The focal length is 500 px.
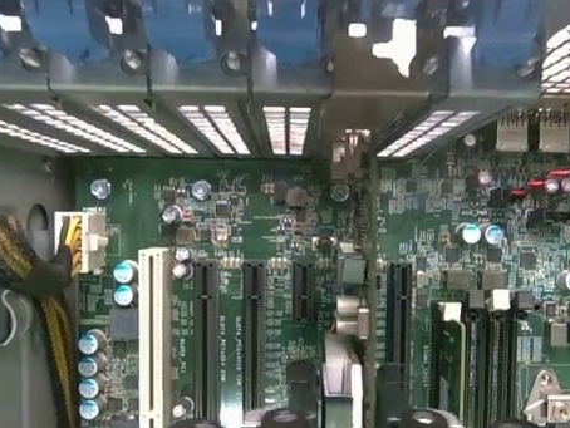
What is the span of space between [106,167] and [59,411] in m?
0.103

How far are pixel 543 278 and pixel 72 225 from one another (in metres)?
0.195

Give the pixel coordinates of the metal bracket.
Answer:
[350, 155]

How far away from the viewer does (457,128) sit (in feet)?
0.461

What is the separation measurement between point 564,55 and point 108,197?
175mm

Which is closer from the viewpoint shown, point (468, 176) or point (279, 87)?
point (279, 87)

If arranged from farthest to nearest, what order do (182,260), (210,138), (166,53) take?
(182,260), (210,138), (166,53)

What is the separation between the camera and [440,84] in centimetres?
10.5

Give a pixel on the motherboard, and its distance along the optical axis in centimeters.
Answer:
(543, 244), 21.0 centimeters

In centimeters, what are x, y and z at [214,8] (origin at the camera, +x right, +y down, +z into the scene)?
(-1.4, -4.0, 9.9)

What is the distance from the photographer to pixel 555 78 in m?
0.156

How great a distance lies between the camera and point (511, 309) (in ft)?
0.653

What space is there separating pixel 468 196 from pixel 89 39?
166mm

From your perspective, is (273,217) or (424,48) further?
(273,217)

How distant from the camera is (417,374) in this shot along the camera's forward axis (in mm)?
209

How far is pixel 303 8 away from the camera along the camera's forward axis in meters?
0.089

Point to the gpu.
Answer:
[342, 424]

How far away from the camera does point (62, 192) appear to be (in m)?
0.212

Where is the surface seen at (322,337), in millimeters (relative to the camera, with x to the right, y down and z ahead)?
(16, 53, 210)

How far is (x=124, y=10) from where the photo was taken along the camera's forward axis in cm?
9.9
